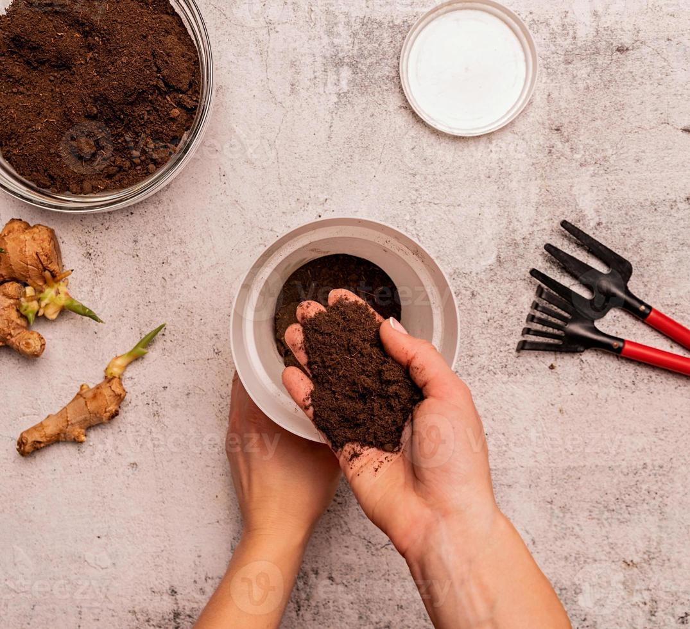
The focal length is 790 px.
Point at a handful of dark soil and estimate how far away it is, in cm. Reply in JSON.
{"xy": [357, 379], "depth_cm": 45.2}
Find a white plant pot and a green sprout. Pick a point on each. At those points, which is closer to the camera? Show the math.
White plant pot: pixel (296, 253), depth ≈ 48.7 cm
Green sprout: pixel (130, 355), depth ≈ 56.0 cm
Depths: 48.7 < 56.0
Answer: white plant pot
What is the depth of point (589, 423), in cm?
56.4
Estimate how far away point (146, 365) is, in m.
0.57
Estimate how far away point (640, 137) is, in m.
0.57
